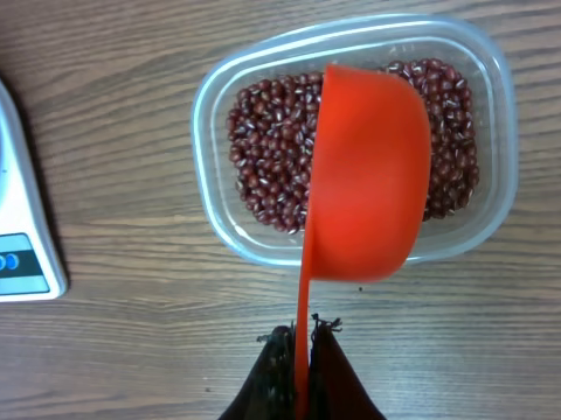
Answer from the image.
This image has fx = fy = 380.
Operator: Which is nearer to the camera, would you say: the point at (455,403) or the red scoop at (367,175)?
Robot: red scoop at (367,175)
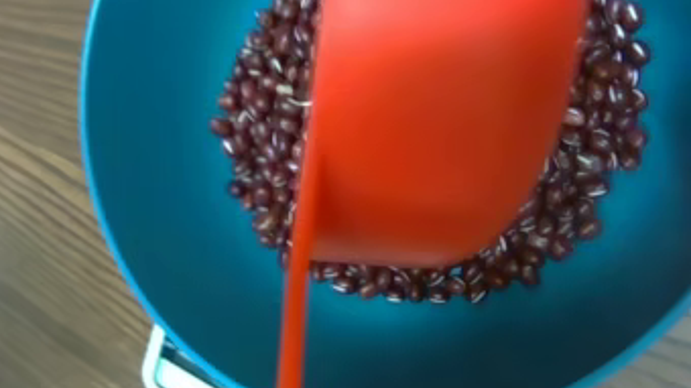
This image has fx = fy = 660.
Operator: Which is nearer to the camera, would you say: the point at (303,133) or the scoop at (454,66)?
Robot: scoop at (454,66)
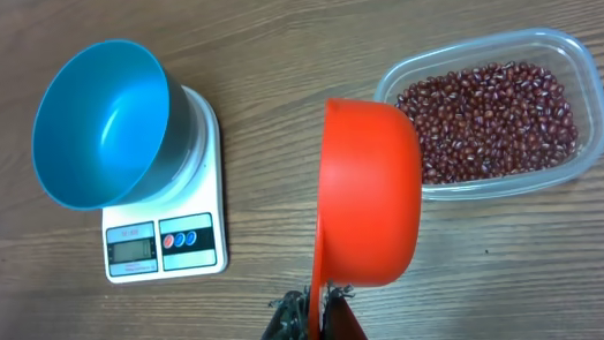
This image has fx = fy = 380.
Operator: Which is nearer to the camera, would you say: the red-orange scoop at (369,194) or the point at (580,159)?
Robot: red-orange scoop at (369,194)
